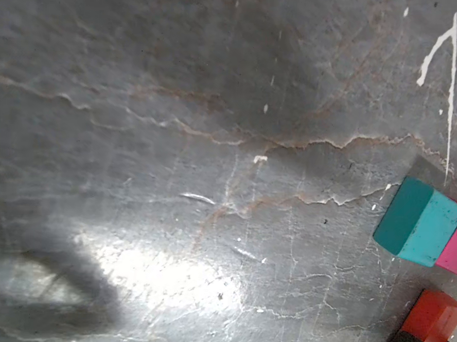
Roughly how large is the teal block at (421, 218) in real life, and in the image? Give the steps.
Actual size ≈ 2.8 cm
Edge pixels: (400, 256), (437, 191)
Apparent size = √((437 − 400)² + (256 − 191)²) = 75 px
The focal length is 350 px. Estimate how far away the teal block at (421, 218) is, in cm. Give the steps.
Depth = focal length × actual size / apparent size = 350 × 2.8 / 75 = 13.1 cm
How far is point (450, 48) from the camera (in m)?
0.126
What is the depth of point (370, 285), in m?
0.165
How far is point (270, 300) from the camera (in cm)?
13.4
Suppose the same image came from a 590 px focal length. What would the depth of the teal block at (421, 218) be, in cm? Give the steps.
Depth = focal length × actual size / apparent size = 590 × 2.8 / 75 = 22.0 cm
